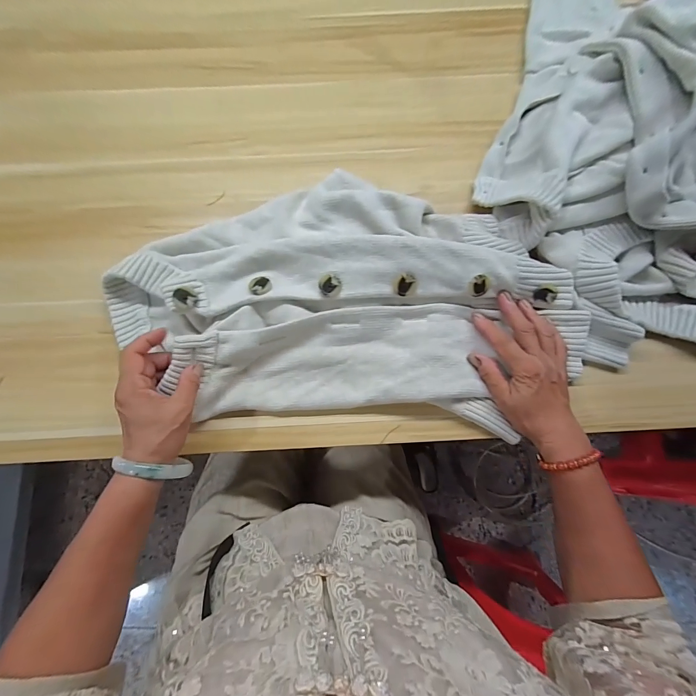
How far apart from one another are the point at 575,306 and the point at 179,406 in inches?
17.95

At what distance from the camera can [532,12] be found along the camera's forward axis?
538 mm

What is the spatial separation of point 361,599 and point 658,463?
0.96m

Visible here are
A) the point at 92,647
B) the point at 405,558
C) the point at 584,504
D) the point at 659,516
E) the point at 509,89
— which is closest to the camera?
the point at 92,647

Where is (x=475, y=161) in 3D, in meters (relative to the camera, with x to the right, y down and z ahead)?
(0.182, -0.267, 0.481)

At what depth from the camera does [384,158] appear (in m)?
0.50

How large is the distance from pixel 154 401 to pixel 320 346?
0.18m

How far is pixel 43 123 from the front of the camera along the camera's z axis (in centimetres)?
58.9

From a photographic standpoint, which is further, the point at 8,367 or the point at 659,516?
the point at 659,516

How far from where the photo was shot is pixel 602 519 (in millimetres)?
333

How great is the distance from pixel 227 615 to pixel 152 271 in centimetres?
38.0

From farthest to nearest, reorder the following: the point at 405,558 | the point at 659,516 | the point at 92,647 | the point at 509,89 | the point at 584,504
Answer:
the point at 659,516
the point at 509,89
the point at 405,558
the point at 584,504
the point at 92,647

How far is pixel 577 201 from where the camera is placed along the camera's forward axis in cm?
41.7

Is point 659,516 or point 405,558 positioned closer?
point 405,558

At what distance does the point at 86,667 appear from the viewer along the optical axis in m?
0.27

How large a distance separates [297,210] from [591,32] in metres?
0.52

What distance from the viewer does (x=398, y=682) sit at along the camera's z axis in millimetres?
211

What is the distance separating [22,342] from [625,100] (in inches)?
31.53

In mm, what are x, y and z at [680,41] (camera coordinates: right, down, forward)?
(371, -342, 375)

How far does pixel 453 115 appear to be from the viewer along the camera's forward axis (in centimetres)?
50.2

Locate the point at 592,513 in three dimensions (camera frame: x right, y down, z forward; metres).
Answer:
(0.245, 0.166, 0.336)

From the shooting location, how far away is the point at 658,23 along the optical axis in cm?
38.8

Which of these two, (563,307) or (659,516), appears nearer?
(563,307)
